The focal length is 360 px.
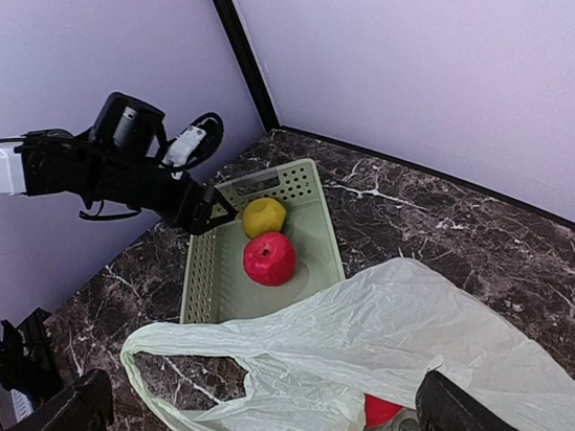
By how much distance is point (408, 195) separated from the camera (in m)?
0.581

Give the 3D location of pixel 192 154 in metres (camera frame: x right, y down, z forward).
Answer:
(-0.125, -0.081, 0.455)

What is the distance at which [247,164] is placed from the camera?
0.785m

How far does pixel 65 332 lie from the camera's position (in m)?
0.568

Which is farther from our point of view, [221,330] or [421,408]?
[221,330]

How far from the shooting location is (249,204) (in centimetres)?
62.5

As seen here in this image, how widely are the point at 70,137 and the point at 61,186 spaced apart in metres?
0.056

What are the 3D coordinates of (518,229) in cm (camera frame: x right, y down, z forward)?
(34.7, 2.1, 46.2)

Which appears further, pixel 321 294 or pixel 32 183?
pixel 32 183

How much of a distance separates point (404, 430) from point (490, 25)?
50.2 centimetres

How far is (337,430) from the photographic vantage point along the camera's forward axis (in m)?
0.235

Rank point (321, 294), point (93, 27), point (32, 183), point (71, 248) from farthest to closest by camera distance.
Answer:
point (71, 248), point (93, 27), point (32, 183), point (321, 294)

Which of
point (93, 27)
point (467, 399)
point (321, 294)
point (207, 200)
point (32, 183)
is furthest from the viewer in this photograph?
point (93, 27)

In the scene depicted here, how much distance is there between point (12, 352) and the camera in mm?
403

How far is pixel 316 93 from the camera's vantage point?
726 millimetres

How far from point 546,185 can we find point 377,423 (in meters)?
0.427

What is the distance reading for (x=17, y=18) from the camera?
0.429 m

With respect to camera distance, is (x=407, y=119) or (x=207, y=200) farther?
(x=407, y=119)

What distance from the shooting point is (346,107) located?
2.262 ft

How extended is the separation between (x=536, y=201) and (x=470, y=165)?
130 mm

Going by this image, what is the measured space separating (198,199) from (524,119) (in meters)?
0.468

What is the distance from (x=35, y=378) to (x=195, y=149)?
18.12 inches

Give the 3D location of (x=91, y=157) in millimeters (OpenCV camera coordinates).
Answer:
(-209, -63, 341)
